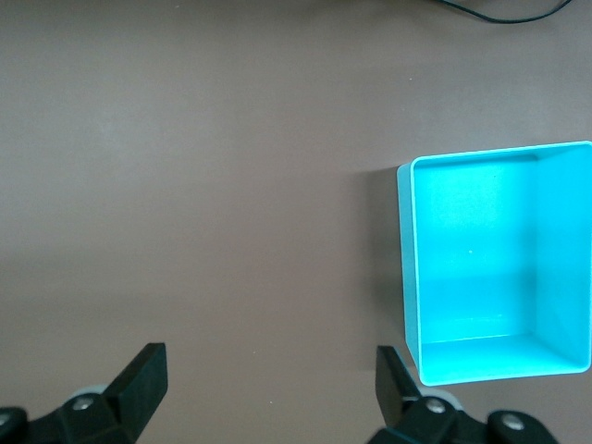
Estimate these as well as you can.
Going straight from the turquoise bin at 555,157 to the spot at 444,197 covers 16.7 cm.
Looking at the turquoise bin at 555,157 and the spot at 301,400, what sits nearer the lens is the turquoise bin at 555,157.
The straight-line distance between the spot at 484,160 and the spot at 301,400 is 49.5 cm.
From where the picture was taken, the spot at 123,165 is about 56.0 cm away.
As the crow flies, the spot at 123,165 to the spot at 164,118 is 9.8 cm.
The z-distance from the camera to the spot at 164,118 is 55.1 cm.
The straight-line distance between the spot at 566,71 and the spot at 91,18 is 72.4 cm.
Looking through the camera, the spot at 484,160 is about 55.5 cm away.
